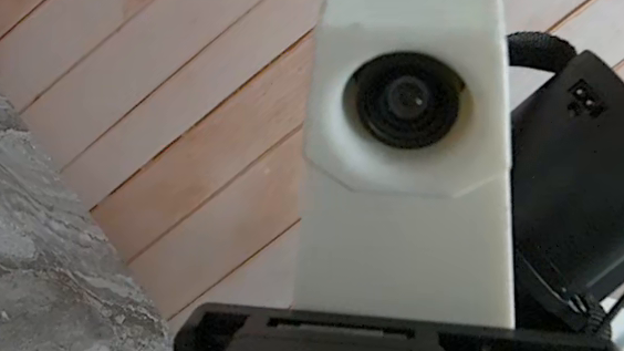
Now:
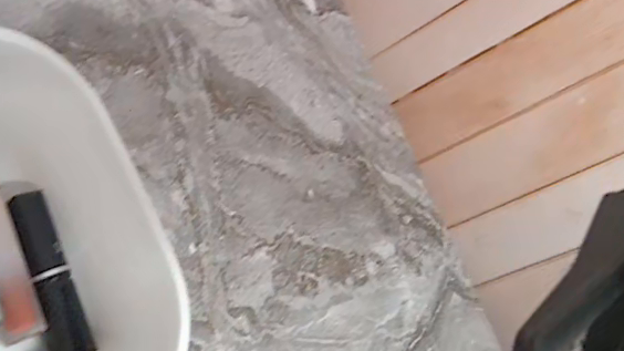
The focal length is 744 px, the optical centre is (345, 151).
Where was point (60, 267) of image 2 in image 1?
out of view
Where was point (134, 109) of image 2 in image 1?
out of view
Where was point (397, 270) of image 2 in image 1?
out of view
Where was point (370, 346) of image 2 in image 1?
out of view
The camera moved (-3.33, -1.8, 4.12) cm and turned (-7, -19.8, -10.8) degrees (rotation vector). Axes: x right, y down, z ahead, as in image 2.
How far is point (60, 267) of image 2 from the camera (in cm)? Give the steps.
Same point in image 1: out of view, so can't triangulate
Estimated depth ≈ 33.8 cm
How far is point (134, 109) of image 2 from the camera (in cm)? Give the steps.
Same point in image 1: out of view, so can't triangulate
Estimated depth ≈ 43.7 cm
